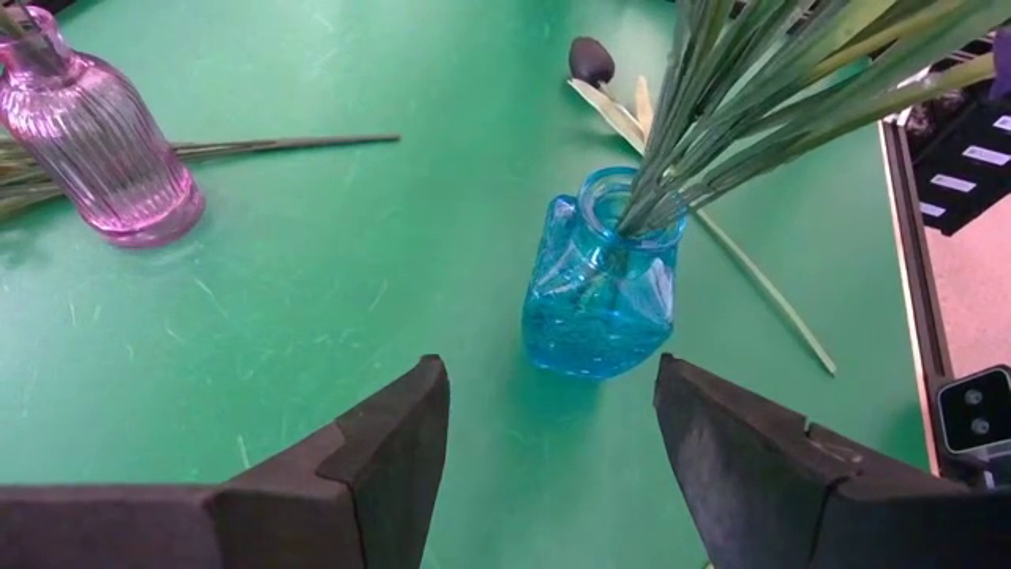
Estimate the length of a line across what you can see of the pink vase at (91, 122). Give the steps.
Real size: about 6.2 cm
Opposite edges: (40, 167), (133, 86)
Size in pixels = sqrt((133 - 40)^2 + (167 - 86)^2) = 123 px
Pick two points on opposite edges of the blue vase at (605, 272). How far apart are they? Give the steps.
Real size: about 6.2 cm
Opposite edges: (535, 263), (674, 281)
Size in pixels = sqrt((674 - 535)^2 + (281 - 263)^2) = 140 px
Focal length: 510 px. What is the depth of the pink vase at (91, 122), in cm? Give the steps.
Depth = focal length * real size / size in pixels = 510 * 6.2 / 123 = 25.7 cm
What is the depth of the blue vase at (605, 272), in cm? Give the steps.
Depth = focal length * real size / size in pixels = 510 * 6.2 / 140 = 22.6 cm
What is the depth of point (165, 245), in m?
0.32
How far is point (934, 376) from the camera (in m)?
0.33
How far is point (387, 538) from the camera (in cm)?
6.8
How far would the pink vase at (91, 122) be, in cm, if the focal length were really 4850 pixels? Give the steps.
Depth = focal length * real size / size in pixels = 4850 * 6.2 / 123 = 244.5 cm
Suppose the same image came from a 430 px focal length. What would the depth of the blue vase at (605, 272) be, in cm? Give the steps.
Depth = focal length * real size / size in pixels = 430 * 6.2 / 140 = 19.0 cm
